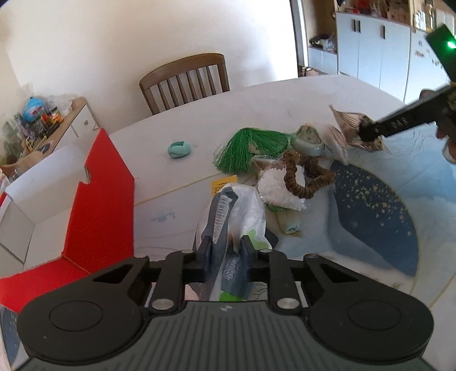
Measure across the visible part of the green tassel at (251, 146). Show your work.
True size ≈ 11.0 cm
Endpoints: (214, 165), (281, 132)
Size in the image = sqrt((281 - 214)^2 + (165 - 132)^2) = 75 px
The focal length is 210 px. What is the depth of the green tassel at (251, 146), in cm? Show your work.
Depth = focal length * true size / size in the image = 210 * 11.0 / 75 = 30.8 cm
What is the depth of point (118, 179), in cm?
27.0
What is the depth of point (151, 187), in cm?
32.0
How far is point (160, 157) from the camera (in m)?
0.373
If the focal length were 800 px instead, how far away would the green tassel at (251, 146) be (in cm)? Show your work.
Depth = focal length * true size / size in the image = 800 * 11.0 / 75 = 117.3 cm
